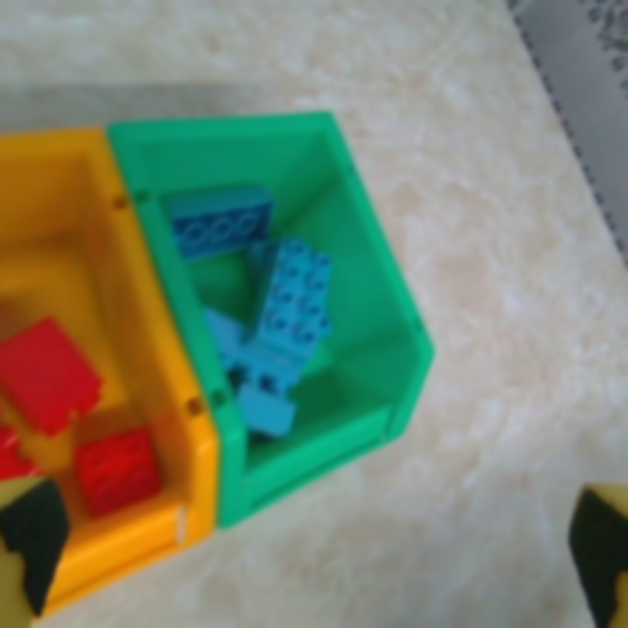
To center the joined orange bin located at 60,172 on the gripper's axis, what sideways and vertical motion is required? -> left by 4.3 inches and up by 1.3 inches
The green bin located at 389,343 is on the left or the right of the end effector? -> right
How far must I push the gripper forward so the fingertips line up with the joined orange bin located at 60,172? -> around 6.0 inches
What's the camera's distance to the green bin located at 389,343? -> around 11.0 inches
